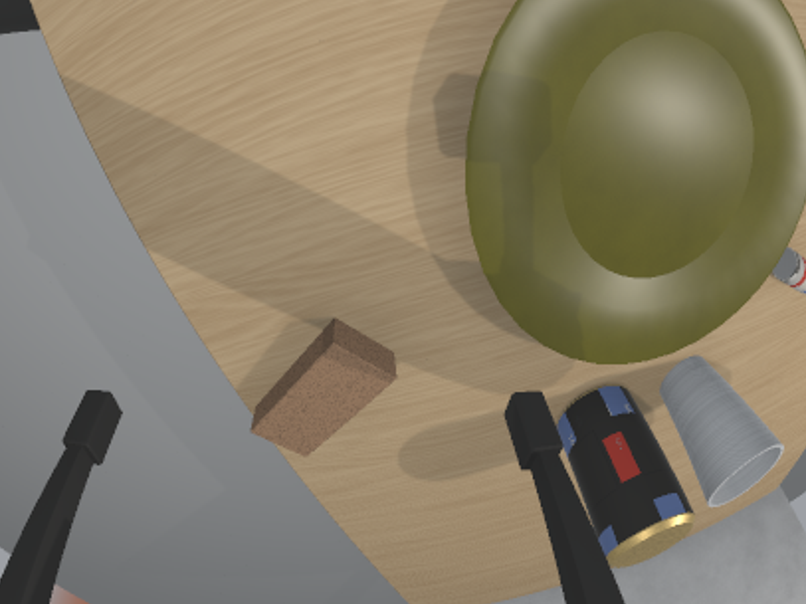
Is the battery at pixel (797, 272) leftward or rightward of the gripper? Right.
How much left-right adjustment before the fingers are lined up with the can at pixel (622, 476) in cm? 17.8 centimeters to the right.
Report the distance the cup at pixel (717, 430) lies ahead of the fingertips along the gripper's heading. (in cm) About 5.0 centimeters.
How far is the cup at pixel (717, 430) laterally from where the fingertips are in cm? 25.8 centimeters to the right.
